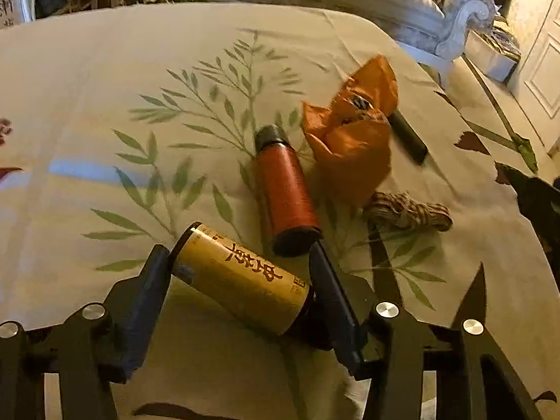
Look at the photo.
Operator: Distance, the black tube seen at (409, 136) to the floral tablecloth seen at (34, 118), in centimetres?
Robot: 27.3 cm
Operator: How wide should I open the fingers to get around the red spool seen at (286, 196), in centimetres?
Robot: 2.1 cm
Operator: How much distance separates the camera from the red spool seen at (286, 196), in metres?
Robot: 0.138 m
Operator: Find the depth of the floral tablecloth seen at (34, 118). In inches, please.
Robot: 7.4 in
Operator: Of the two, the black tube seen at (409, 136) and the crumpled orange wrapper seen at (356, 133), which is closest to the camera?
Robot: the crumpled orange wrapper
